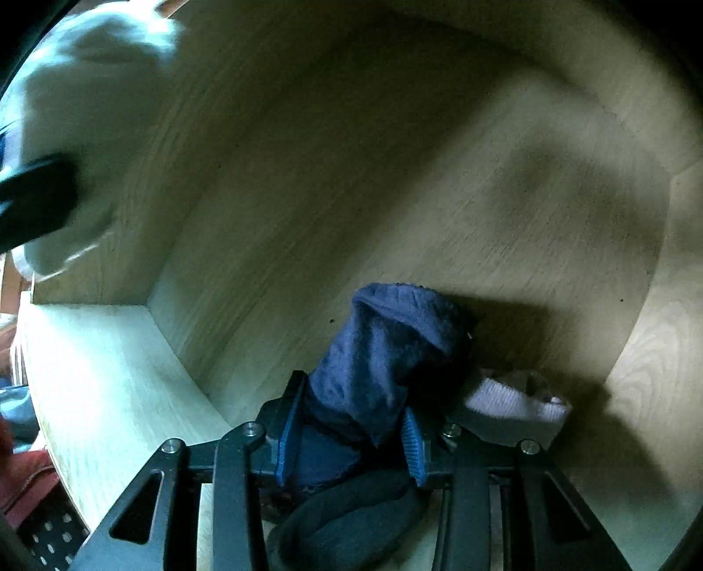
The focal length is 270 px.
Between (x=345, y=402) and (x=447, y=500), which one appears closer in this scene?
(x=447, y=500)

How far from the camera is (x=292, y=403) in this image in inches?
3.39

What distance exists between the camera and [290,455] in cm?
7.1

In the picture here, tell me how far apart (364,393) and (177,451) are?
0.204 ft

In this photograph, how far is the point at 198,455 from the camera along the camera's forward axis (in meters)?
0.06

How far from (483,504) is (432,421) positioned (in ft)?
0.11

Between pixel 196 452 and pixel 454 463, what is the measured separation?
74mm

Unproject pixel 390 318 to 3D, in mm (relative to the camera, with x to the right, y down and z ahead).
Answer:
(14, 5, 92)

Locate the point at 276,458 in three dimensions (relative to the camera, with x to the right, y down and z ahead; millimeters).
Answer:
(-20, 42, 64)

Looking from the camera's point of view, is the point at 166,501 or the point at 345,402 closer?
the point at 166,501

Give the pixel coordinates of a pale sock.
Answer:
[514,403]

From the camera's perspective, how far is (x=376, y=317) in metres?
0.09

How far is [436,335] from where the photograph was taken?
0.09m

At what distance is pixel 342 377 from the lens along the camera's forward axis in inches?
3.38

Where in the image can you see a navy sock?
(387, 351)

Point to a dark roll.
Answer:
[346,518]

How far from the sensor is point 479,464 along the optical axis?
57mm

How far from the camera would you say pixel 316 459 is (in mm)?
86

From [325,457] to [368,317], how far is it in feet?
0.17
